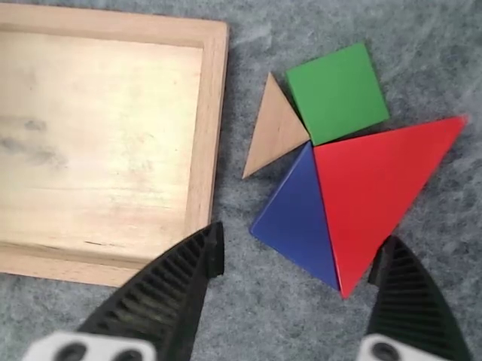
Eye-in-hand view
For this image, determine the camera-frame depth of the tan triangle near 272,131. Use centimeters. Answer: 15.1 centimeters from the camera.
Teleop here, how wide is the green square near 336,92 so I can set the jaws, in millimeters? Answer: Best guess: 36 millimeters.
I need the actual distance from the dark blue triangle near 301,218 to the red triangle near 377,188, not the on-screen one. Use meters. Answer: It comes to 0.035 meters.
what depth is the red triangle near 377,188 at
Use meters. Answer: The red triangle near 377,188 sits about 0.148 meters away.
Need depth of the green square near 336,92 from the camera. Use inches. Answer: Looks like 5.8 inches.
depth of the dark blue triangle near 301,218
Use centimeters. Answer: 14.9 centimeters.
